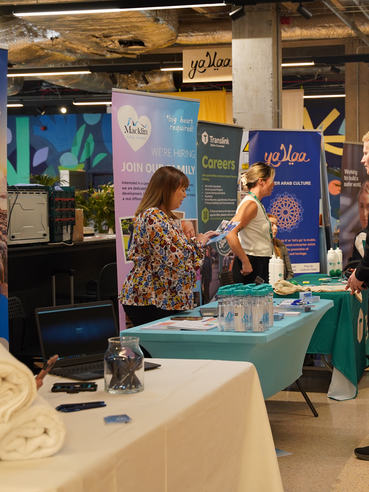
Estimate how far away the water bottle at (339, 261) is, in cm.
907.9
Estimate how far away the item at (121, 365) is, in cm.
339.9
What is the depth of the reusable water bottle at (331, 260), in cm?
874.5
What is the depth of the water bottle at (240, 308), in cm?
495.8
